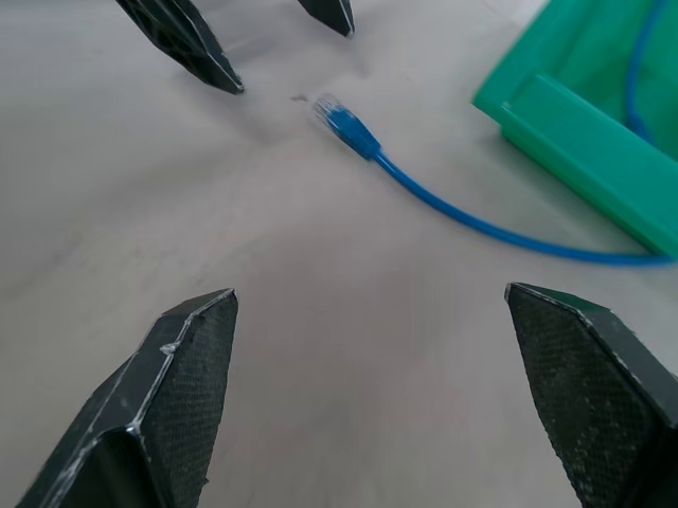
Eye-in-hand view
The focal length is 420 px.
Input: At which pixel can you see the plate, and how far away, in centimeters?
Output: I can't see the plate here.
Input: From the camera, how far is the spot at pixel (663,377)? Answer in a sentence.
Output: I'd say 6.0 centimeters.
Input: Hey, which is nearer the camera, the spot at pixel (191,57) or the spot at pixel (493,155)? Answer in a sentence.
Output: The spot at pixel (191,57) sits closer.
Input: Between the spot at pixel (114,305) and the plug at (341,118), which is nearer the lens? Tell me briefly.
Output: Closer: the spot at pixel (114,305)
